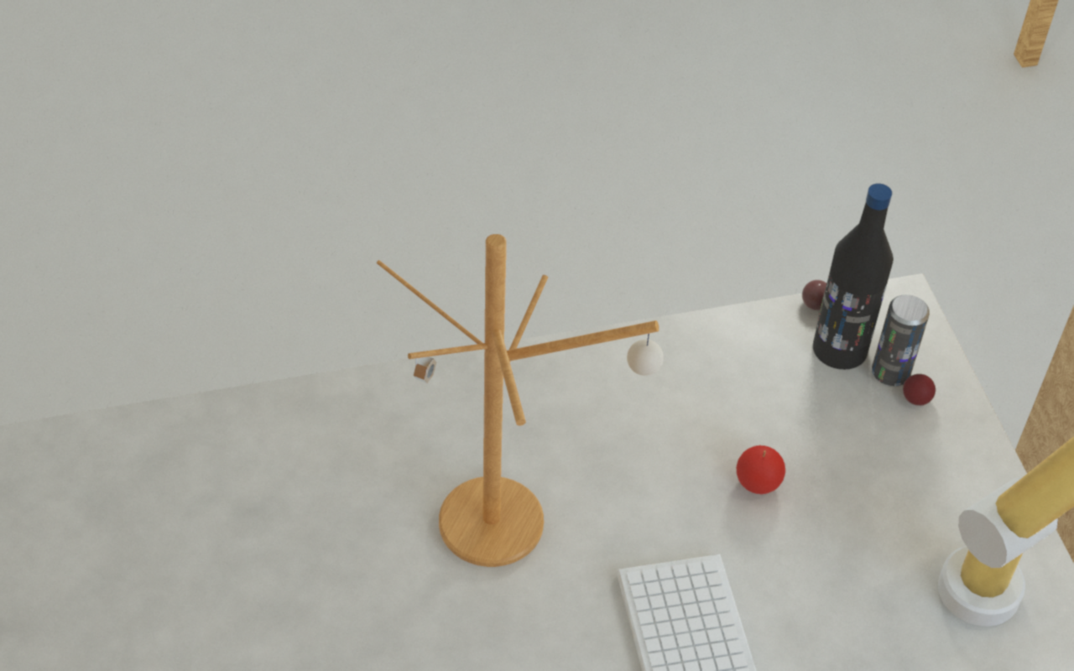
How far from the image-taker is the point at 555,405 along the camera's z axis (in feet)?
7.45

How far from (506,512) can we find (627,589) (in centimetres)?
18.3

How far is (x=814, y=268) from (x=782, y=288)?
85 mm

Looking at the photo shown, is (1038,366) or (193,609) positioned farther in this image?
(1038,366)

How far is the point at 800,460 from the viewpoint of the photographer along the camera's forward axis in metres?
2.22

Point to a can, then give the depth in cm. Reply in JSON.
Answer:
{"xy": [900, 340], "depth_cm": 223.3}

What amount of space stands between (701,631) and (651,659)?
0.241 feet

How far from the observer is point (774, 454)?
216.1 centimetres

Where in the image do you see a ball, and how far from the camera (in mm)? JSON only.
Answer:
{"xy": [814, 293], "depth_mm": 2364}

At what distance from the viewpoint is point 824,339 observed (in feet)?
7.55

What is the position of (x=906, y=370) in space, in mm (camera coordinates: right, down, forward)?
(492, 46, 2282)

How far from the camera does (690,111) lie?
3.62 m

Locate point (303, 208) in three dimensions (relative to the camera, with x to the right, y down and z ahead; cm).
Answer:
(-46.3, -25.2, 339.7)

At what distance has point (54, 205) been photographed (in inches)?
133.17

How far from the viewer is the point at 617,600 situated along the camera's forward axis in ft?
6.82

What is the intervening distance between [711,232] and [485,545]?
55.90 inches

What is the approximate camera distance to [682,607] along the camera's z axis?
2.06 meters

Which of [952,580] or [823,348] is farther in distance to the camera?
[823,348]
